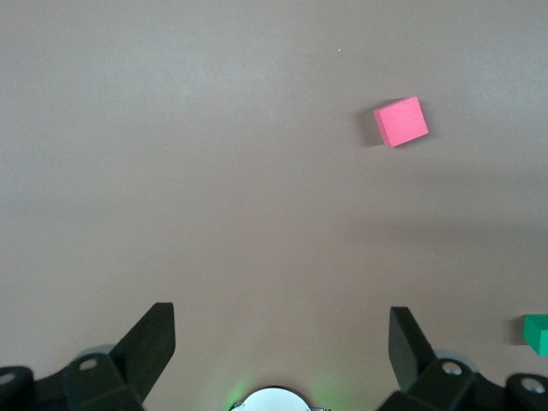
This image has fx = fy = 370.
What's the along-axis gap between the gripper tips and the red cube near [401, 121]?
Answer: About 39.9 cm, forward only.
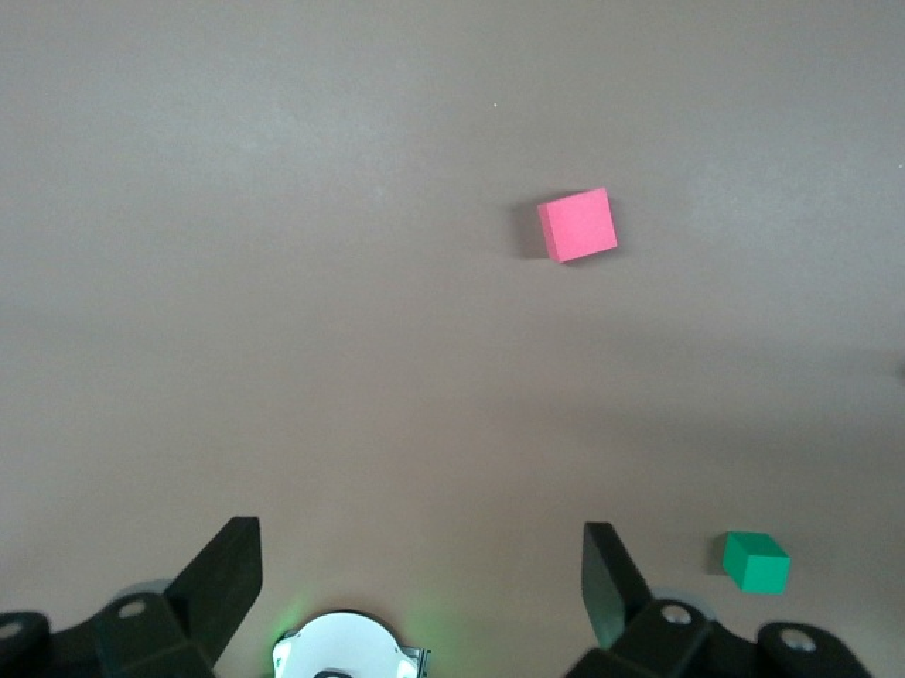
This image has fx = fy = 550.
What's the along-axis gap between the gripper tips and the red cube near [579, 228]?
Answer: About 38.7 cm, forward only.
